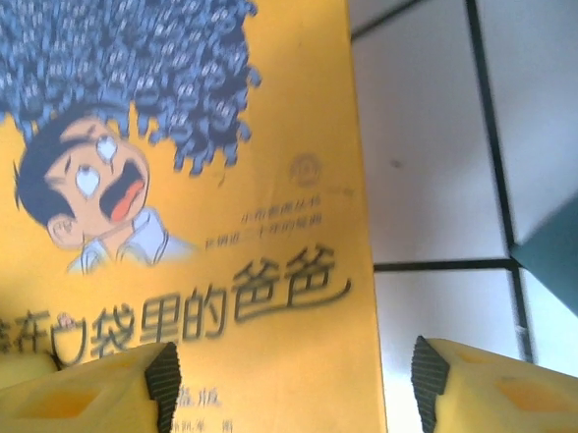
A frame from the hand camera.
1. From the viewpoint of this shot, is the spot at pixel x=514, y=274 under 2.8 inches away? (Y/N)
N
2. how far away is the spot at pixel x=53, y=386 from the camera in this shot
2.7 inches
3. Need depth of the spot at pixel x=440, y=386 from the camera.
3.1 inches
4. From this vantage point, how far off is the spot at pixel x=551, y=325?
4.7 inches
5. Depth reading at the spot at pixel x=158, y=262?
4.7 inches
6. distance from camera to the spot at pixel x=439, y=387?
3.1 inches
